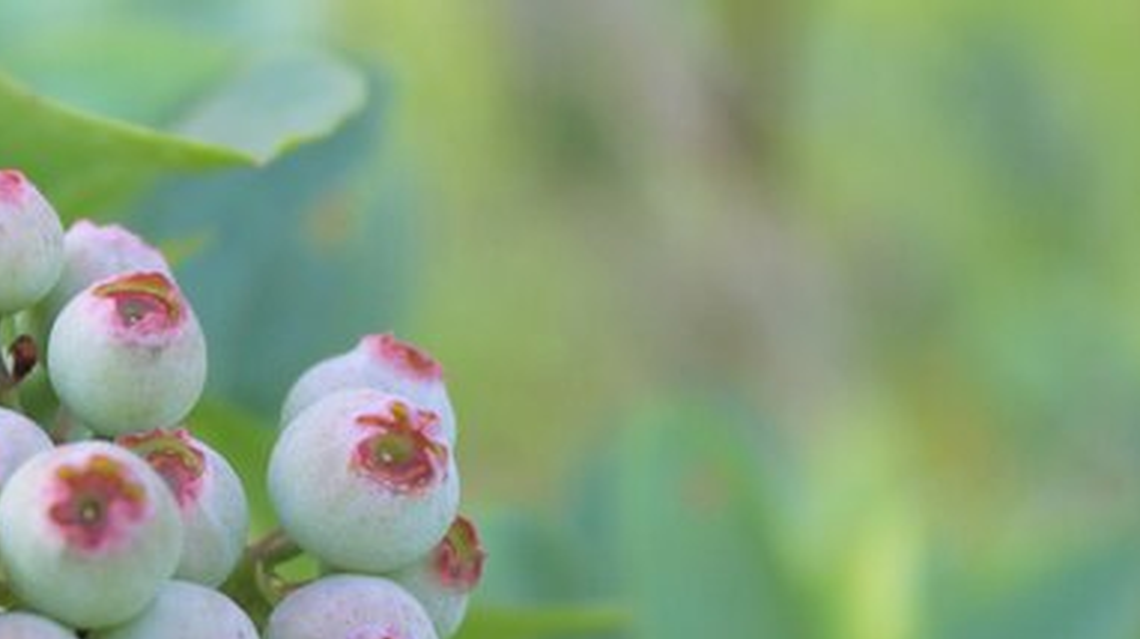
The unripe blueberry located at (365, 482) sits 18.9 cm from the camera.
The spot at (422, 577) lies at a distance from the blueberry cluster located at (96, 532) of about 2.5 cm.
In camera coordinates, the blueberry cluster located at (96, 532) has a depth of 17.7 cm.
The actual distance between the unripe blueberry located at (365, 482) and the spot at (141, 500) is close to 1.5 cm.
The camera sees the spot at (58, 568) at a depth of 17.8 cm.
